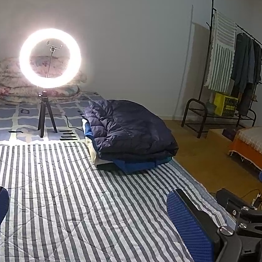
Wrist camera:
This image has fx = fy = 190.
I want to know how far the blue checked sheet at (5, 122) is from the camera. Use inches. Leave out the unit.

34.4

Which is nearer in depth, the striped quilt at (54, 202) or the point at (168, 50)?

striped quilt at (54, 202)

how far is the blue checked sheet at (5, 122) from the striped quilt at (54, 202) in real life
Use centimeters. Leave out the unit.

68.0

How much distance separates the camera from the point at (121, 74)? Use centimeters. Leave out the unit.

195.1

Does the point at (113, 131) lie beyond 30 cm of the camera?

Yep.

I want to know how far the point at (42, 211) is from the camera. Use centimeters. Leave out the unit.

42.2

